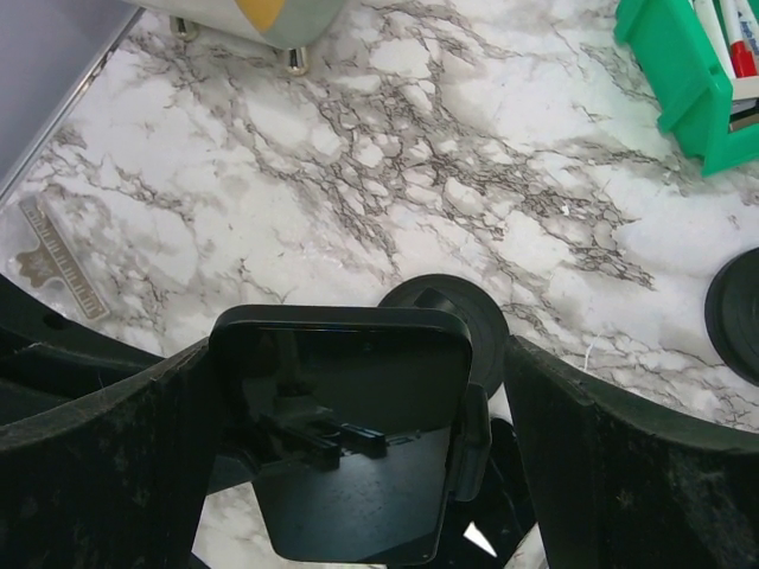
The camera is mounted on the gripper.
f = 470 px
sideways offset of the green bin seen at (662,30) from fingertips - 8.5 inches to the right
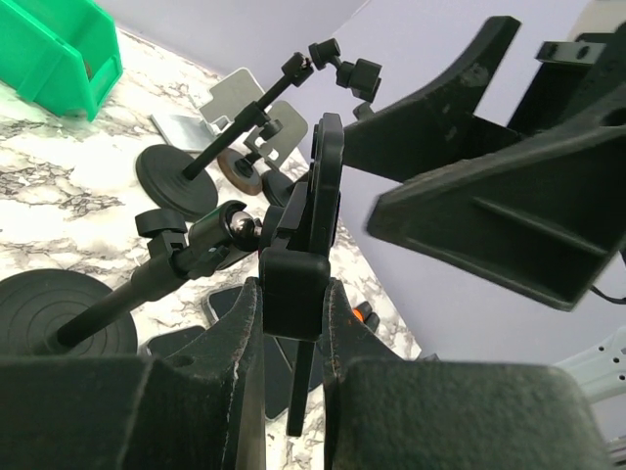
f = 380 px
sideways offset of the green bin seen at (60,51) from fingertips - 8.9 inches to the left
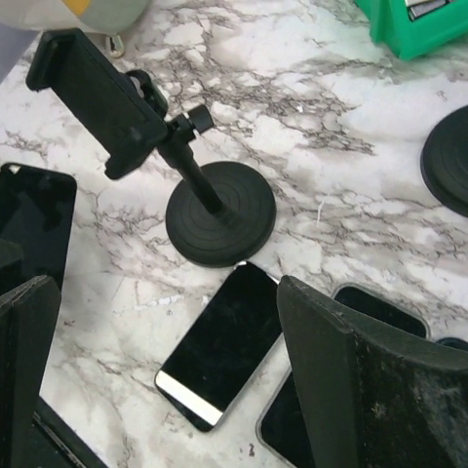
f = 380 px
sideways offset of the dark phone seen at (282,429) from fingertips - 3.4 inches to the right
